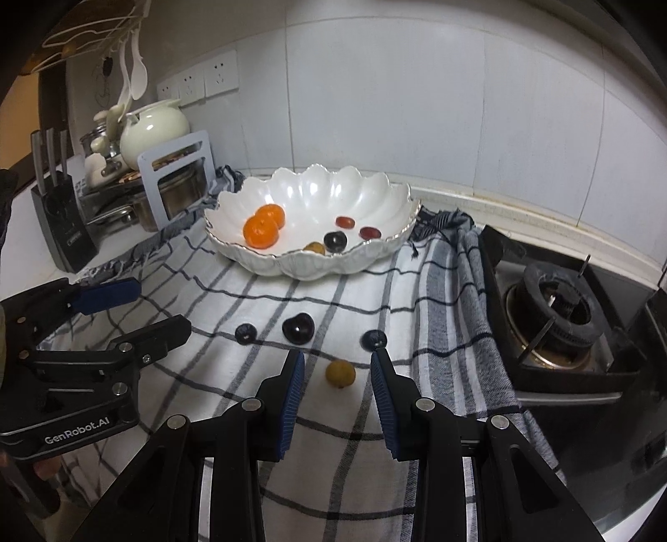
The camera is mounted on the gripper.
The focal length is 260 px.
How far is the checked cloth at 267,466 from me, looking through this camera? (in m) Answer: Depth: 0.143 m.
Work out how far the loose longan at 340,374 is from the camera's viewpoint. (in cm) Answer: Roughly 18.7 cm from the viewpoint.
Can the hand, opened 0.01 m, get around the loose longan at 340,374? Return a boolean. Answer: False
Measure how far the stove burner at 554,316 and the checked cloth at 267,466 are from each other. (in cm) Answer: It's about 26.8 cm.
